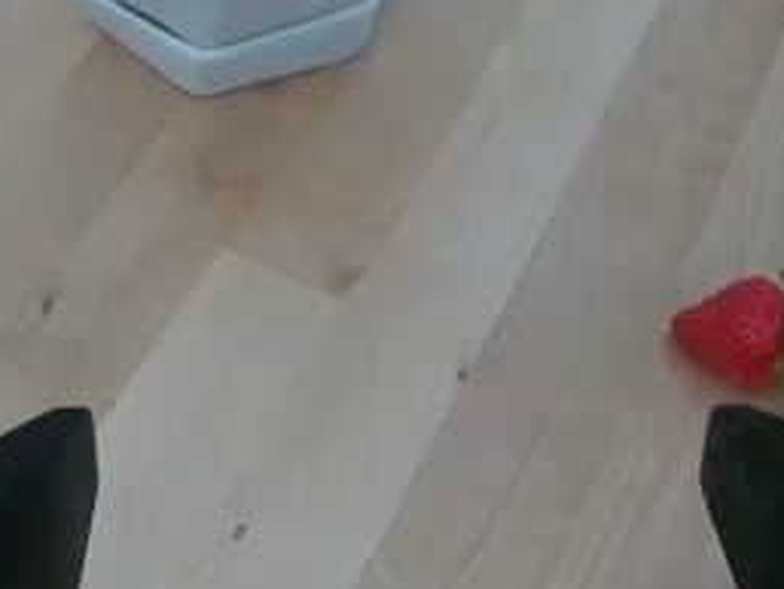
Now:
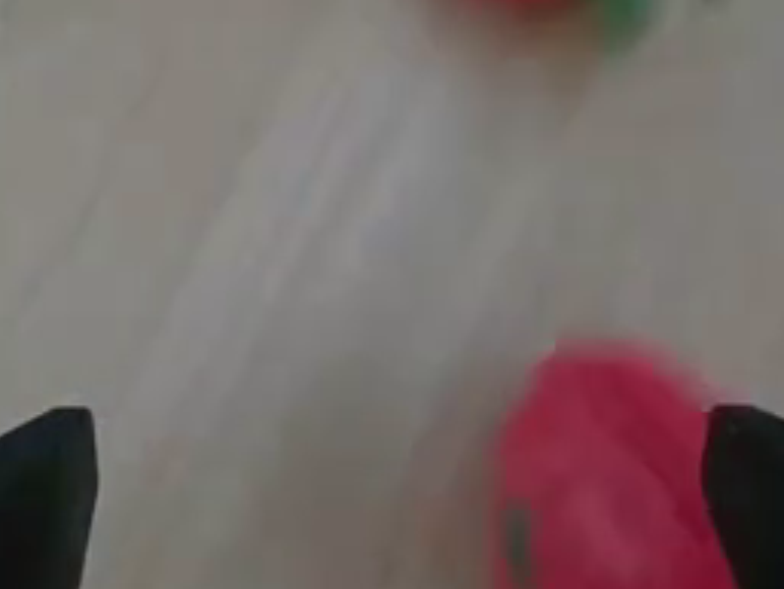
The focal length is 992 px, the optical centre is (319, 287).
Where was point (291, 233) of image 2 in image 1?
[627, 508]
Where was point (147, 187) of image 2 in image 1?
[545, 479]
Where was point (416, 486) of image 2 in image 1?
out of view
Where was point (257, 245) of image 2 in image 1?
[609, 514]
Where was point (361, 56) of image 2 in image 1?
[656, 414]
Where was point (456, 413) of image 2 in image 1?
out of view
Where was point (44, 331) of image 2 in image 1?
[493, 556]
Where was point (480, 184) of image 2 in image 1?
hidden
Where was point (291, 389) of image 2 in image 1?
out of view
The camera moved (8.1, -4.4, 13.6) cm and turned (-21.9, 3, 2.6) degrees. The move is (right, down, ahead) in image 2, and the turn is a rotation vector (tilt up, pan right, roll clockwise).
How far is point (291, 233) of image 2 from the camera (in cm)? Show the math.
Same point in image 1: (627, 508)
Lens distortion: small
With the camera's turn undone = (627, 508) rotated by (21.9, -3, -2.6) degrees = (569, 111)
Parallax in x = 569 − 291 = 278 px
Pixels from centre = 569 − 319 = 250 px
Depth = (focal length × move right − pixels from centre × move ahead) ÷ parallax = (992 × 8.1 − 250 × 13.6) ÷ 278 = (8035.2 − 3400) ÷ 278 = 4635.2 ÷ 278 = 16.7 cm
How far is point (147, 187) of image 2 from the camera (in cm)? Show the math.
Same point in image 1: (545, 479)
Lens distortion: small
With the camera's turn undone = (545, 479) rotated by (21.9, -3, -2.6) degrees = (490, 86)
Parallax in x = 490 − 147 = 343 px
Pixels from centre = 490 − 319 = 171 px
Depth = (focal length × move right − pixels from centre × move ahead) ÷ parallax = (992 × 8.1 − 171 × 13.6) ÷ 343 = (8035.2 − 2325.6) ÷ 343 = 5709.6 ÷ 343 = 16.6 cm
